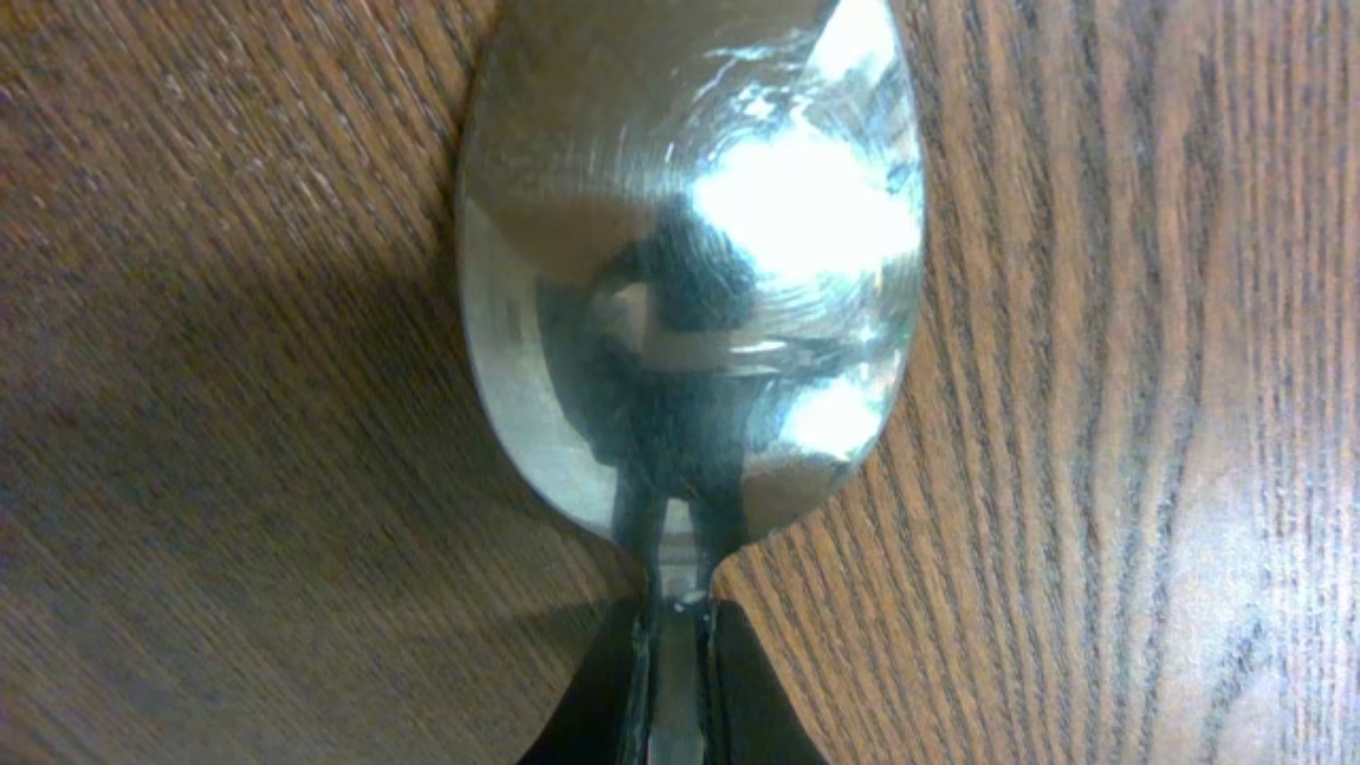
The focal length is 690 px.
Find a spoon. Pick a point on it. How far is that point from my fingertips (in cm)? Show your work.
Where the fingertips would meet: pixel (672, 633), depth ≈ 9.5 cm
Spoon: pixel (691, 183), depth ≈ 6.7 cm
Ahead = object depth − fingertip depth = 6.7 − 9.5 = -2.8 cm
Right of the fingertips ≈ 0.2 cm
Down from the fingertips ≈ -5.4 cm
Total distance = √(ahead² + right² + down²) = √((-2.8)² + 0.2² + (-5.4)²) = 6.1 cm
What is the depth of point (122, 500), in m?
0.09
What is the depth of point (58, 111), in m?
0.07
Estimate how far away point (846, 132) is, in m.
0.07
